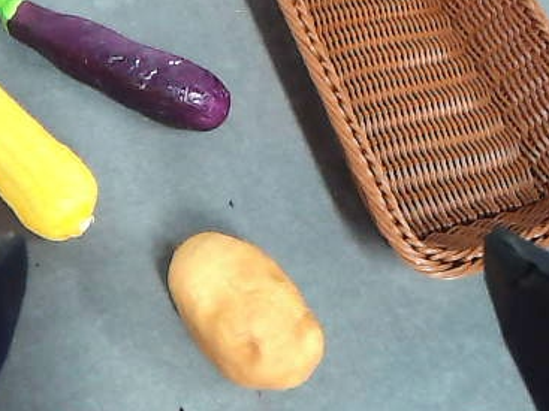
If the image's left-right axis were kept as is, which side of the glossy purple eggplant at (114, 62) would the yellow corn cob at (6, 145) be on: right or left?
Left.
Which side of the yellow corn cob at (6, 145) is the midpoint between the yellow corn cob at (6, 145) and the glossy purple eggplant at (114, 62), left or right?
Right.
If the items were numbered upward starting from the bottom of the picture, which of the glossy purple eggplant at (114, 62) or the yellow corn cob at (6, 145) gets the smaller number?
The yellow corn cob.
